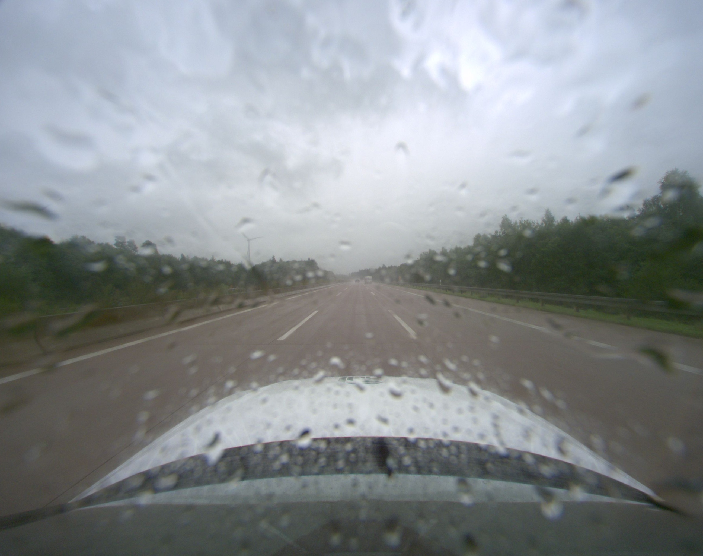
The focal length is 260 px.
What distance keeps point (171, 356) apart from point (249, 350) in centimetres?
151

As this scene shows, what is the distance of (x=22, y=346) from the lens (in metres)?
5.28

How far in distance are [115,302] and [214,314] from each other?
415 centimetres

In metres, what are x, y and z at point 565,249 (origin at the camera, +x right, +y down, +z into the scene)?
(26.36, -3.37, 33.24)

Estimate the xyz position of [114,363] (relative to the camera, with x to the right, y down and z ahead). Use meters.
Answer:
(-4.48, 1.60, 4.87)

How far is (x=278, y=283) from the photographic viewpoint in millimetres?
23601

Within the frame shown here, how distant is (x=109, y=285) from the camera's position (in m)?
7.64

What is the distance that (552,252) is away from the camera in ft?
109

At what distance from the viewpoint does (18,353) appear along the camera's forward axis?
511 cm

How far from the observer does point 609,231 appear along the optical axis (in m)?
35.4

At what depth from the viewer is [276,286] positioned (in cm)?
2284

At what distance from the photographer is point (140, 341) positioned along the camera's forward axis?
6741 mm

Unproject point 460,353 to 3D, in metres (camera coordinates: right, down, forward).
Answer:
(2.11, 1.54, 5.35)

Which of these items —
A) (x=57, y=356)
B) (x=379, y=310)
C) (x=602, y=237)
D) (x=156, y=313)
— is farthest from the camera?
(x=602, y=237)

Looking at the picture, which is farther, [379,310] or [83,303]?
[379,310]

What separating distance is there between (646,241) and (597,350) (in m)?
41.1

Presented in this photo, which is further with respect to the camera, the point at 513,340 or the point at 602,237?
the point at 602,237

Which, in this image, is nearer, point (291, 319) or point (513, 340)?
point (513, 340)

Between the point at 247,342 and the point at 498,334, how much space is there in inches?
251

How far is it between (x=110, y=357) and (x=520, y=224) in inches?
1873

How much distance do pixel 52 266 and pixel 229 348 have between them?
68.6 metres

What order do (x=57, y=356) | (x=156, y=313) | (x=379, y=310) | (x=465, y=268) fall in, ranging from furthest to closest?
(x=465, y=268), (x=379, y=310), (x=156, y=313), (x=57, y=356)

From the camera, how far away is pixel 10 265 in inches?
1134
